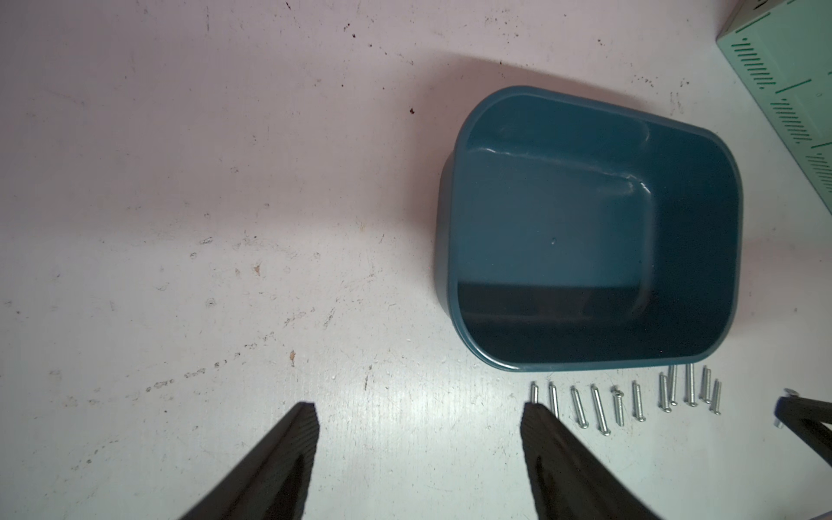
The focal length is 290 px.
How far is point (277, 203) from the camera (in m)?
0.203
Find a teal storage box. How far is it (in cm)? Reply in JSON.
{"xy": [590, 215], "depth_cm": 26.6}
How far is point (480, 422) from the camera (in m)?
0.245
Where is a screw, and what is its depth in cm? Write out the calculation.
Location: (596, 394)
Endpoints: (591, 385), (605, 435)
Apparent span = √((605 − 591)² + (435 − 385)²) = 52 px
Physical span ≈ 4.7 cm
Distance from the camera = focal length × physical span / apparent span = 290 × 4.7 / 52 = 26.2 cm
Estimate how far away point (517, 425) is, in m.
0.254
